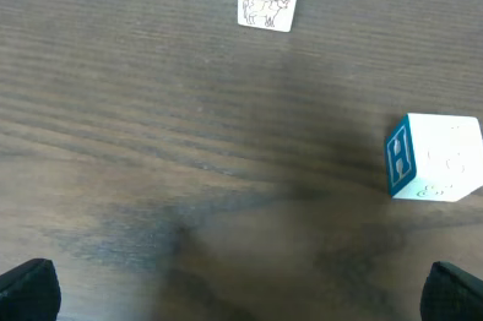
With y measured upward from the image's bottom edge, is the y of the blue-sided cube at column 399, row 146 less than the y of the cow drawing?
yes
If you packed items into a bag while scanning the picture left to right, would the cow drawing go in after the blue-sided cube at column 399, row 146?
no
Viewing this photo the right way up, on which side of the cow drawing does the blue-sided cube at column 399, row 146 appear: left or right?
right
